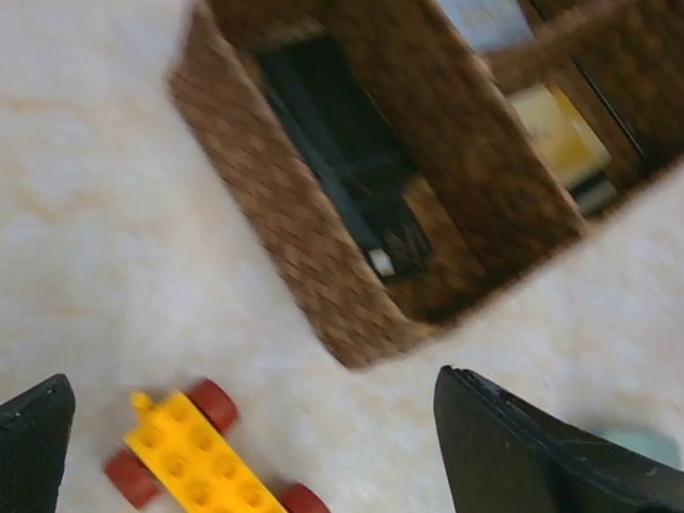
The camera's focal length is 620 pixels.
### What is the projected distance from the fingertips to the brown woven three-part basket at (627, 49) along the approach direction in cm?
Approximately 28 cm.

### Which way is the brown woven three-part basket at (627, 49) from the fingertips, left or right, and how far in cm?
About 22 cm to the right.

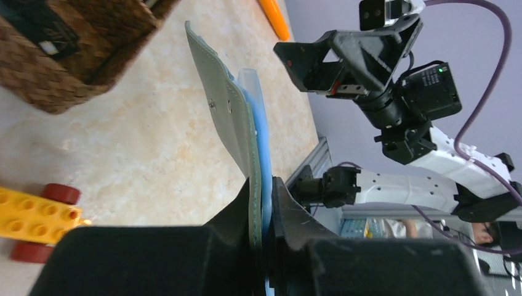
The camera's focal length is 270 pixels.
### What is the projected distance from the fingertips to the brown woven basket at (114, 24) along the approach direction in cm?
Approximately 19 cm.

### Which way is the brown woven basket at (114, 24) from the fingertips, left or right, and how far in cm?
About 16 cm to the left.

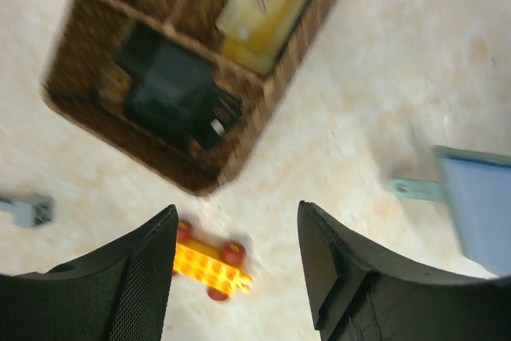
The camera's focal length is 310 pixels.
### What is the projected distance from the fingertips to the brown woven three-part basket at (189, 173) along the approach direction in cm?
Approximately 11 cm.

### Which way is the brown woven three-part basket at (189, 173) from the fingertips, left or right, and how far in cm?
About 5 cm to the left.

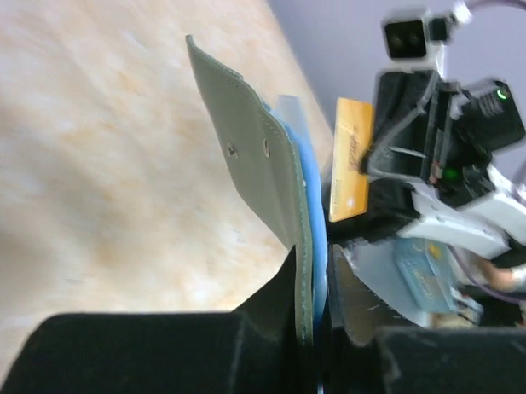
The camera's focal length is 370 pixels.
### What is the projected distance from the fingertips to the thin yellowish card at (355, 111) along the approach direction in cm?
Approximately 14 cm.

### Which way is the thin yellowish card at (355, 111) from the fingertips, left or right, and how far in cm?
About 3 cm to the right.

